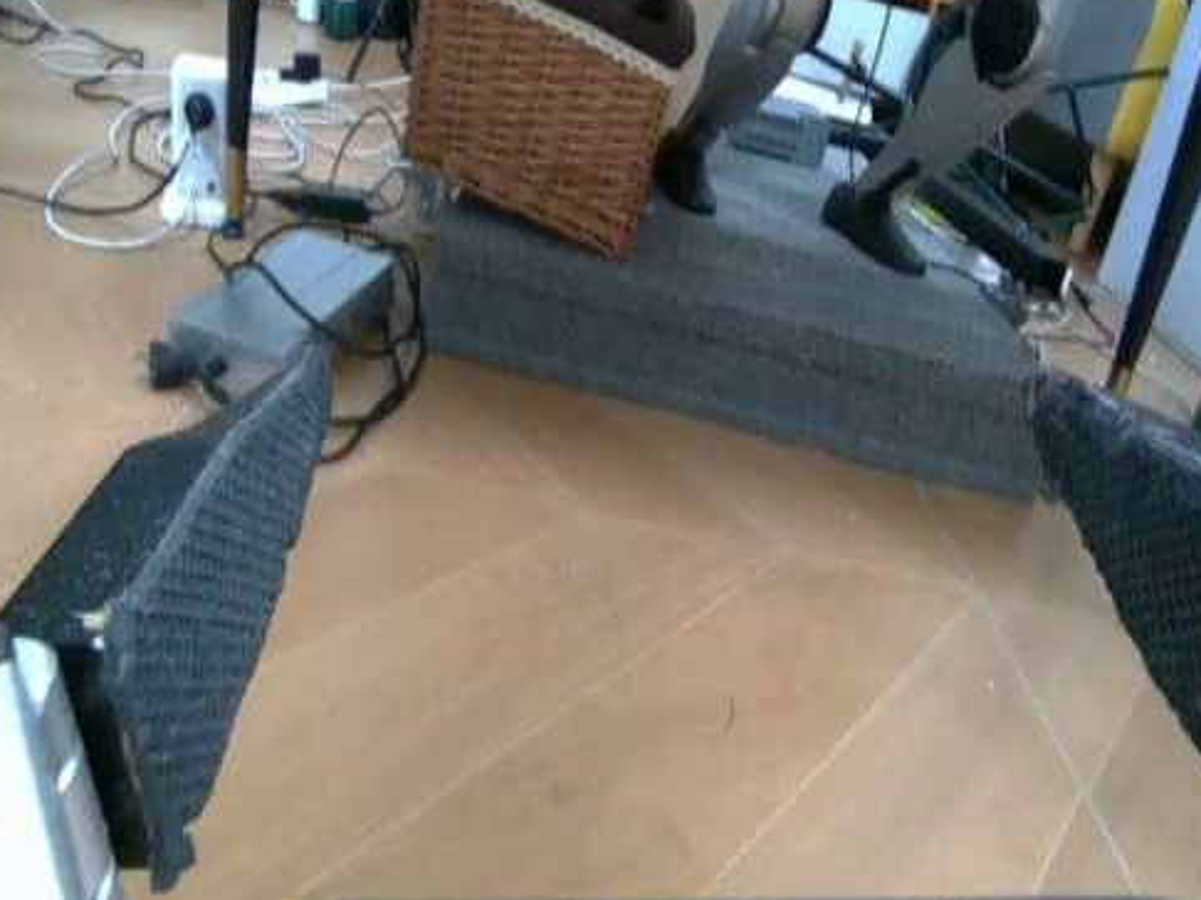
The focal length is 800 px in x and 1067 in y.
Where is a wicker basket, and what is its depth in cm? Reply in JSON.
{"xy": [535, 112], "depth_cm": 92.0}
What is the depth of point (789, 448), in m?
0.943
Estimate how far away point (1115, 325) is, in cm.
159.7
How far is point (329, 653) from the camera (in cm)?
57.9
